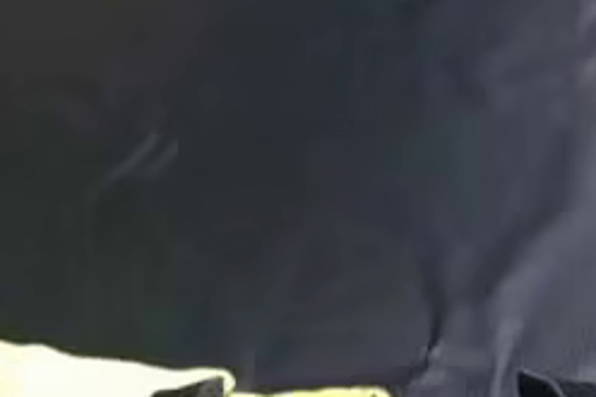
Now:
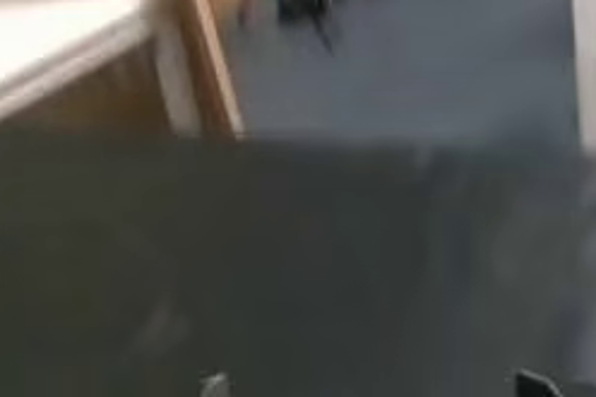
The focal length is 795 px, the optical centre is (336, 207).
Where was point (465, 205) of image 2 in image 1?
[458, 28]
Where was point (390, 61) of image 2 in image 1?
out of view
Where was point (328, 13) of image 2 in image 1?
out of view
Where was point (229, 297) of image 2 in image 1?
[214, 121]
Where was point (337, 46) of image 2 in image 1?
out of view
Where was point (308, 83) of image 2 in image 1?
out of view
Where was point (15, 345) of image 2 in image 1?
out of view
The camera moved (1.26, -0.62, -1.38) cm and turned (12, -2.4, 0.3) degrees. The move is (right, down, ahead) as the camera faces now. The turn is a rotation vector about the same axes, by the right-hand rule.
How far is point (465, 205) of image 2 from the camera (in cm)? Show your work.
Match in image 1: (458, 28)
Lens distortion: small
With the camera's turn undone = (458, 28) rotated by (-12, 2.4, -0.3) degrees = (489, 196)
Shift in x = 489 - 465 = 24 px
Pixels from centre = 489 - 336 = 153 px
Depth = (focal length × move right - pixels from centre × move ahead) / shift = (795 × 1.26 - 153 × (-1.38)) / 24 = (1001.7 - (-211.14)) / 24 = 1212.84 / 24 = 50.5 cm
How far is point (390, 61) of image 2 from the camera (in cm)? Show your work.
Match in image 1: out of view, so can't triangulate
Depth ≈ 319.7 cm
